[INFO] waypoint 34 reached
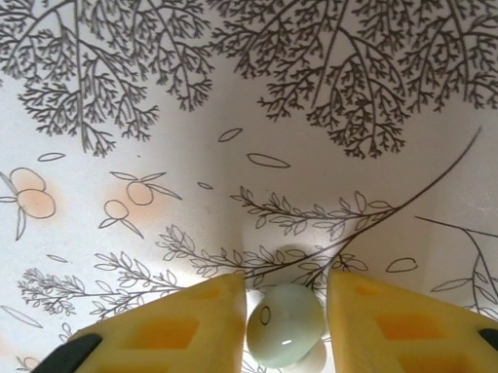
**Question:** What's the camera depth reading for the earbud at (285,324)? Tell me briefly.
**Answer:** About 8.2 cm from the camera.

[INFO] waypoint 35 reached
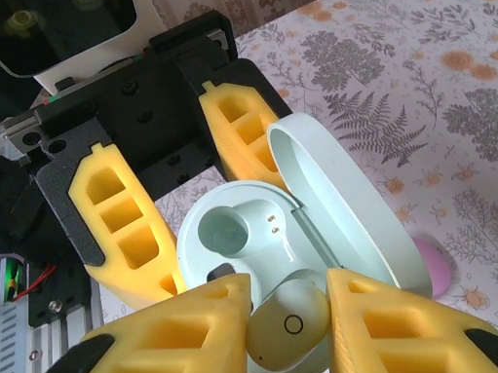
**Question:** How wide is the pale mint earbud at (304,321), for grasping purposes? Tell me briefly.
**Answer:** Roughly 1.4 cm.

